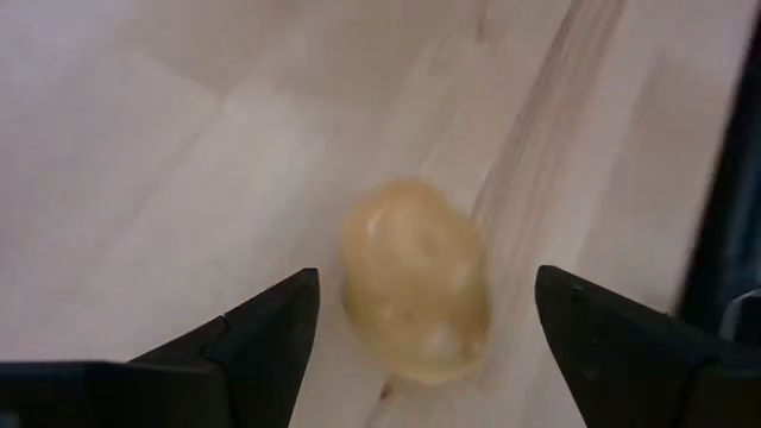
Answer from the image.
1. At what distance from the camera does the toy at (415, 279) appear? A rough figure will do.
roughly 4 inches
